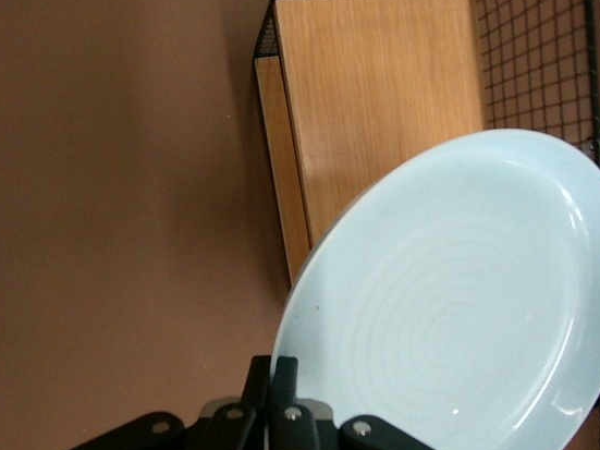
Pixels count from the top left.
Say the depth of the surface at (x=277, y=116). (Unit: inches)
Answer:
17.4
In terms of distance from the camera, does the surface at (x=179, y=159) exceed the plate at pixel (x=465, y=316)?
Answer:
yes
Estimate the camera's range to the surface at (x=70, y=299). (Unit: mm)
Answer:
425
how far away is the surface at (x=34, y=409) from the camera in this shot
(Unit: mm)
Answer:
425
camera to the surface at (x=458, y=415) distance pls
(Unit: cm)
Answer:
20.4
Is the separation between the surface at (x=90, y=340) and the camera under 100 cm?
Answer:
yes
